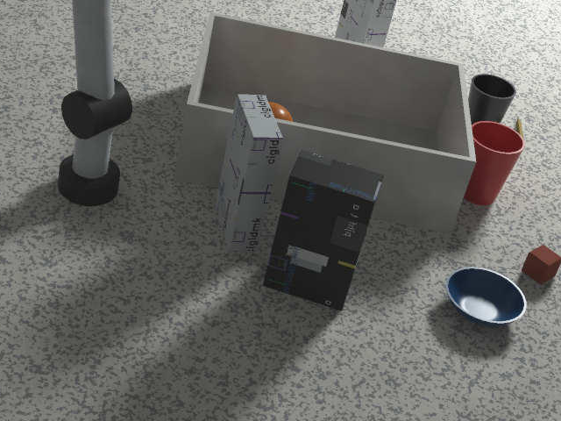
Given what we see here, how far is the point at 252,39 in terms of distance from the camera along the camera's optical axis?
1.68 meters

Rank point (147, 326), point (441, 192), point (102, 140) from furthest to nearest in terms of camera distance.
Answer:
point (441, 192) > point (102, 140) > point (147, 326)

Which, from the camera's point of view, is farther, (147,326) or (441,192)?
(441,192)

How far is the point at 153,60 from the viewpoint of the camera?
1.77 metres

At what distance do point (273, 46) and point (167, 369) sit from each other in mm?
612

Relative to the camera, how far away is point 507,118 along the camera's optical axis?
6.011 feet

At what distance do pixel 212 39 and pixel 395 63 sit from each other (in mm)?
272

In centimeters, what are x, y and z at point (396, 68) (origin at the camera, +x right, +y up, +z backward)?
(17.2, 20.9, -169.4)

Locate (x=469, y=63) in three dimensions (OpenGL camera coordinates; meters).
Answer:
(0.322, 0.251, -1.959)

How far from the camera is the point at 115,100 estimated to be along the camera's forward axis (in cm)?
138.7

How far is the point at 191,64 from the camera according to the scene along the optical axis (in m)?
1.78

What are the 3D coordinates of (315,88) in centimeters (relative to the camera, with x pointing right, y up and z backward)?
(5.2, 18.4, -172.3)

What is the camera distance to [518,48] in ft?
6.69

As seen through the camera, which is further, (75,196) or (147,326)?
(75,196)

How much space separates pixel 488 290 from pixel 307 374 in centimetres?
30.2

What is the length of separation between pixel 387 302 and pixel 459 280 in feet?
0.34

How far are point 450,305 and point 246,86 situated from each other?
0.50m

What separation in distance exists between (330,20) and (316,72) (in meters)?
0.31

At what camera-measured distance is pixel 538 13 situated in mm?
2176

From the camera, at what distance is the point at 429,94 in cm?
171.6

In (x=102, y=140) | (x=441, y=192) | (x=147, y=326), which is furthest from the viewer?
(x=441, y=192)

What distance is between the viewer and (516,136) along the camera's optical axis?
1605mm

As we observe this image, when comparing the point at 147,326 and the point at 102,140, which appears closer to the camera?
the point at 147,326
